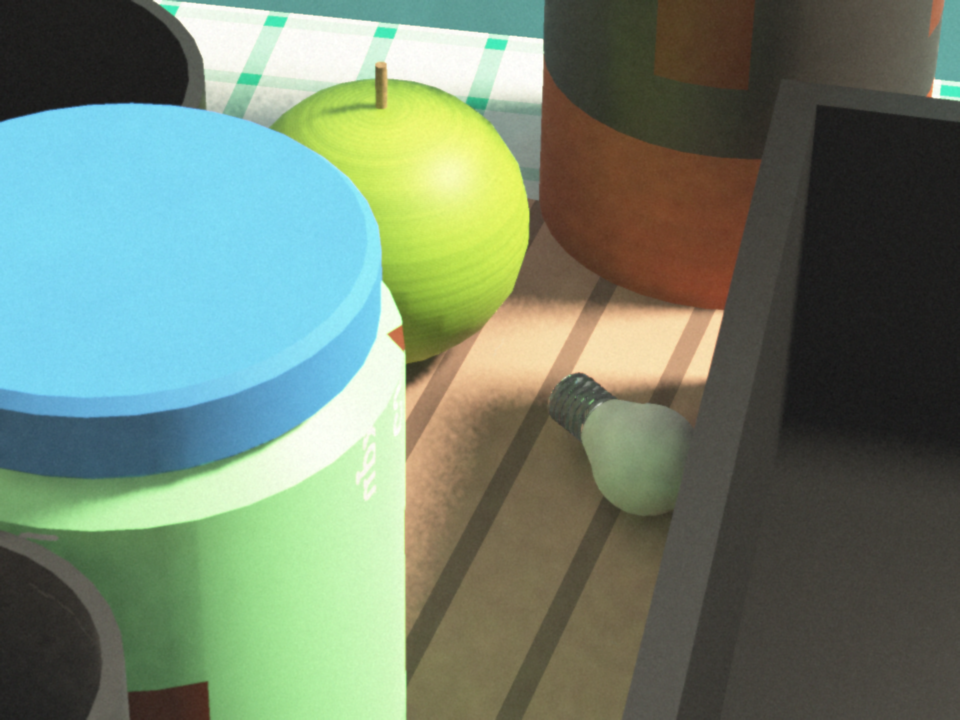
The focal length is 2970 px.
<question>The bulb seen at (625, 444) — depth? No need to be exact. Reply in plain English.</question>
<answer>59 cm.</answer>
<question>How much more depth does point (534, 47) have than point (187, 179)? No need to be exact. Reply in plain English.</question>
<answer>Point (534, 47) is farther by 28 cm.</answer>
<question>What's nearer the camera in this picture, point (67, 377) or point (452, 201)? Reply in plain English.</question>
<answer>The closer one is point (67, 377).</answer>
<question>Give the range difference of point (782, 576) relative to point (158, 374). No need to be exact. Reply in plain English.</question>
<answer>Point (782, 576) sits 16 cm further back.</answer>
<question>How far does the camera sit from point (712, 315)? No need to be exact. Reply in plain English.</question>
<answer>I'd estimate 66 cm.</answer>
